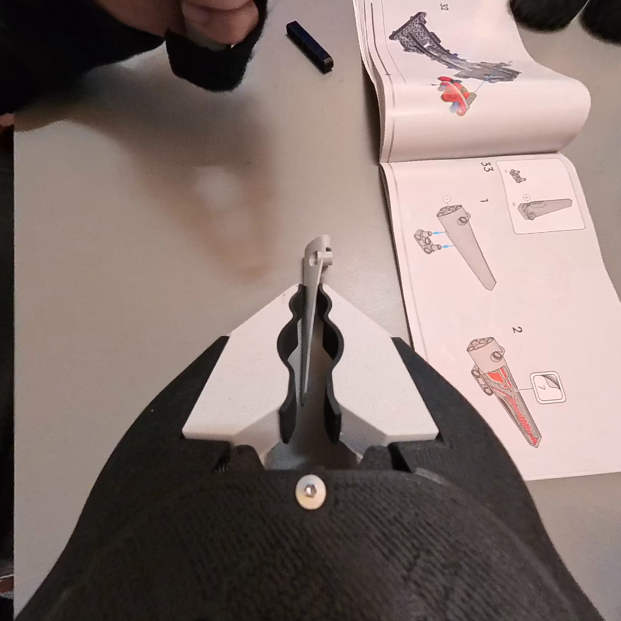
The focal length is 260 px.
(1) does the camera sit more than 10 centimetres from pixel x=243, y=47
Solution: yes
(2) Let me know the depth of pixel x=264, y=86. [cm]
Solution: 19.9 centimetres
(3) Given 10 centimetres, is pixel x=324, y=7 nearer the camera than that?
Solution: no
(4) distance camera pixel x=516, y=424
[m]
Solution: 0.136 metres
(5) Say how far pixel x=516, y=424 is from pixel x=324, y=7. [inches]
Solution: 13.6 inches
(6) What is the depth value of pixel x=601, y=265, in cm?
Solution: 16.0 centimetres
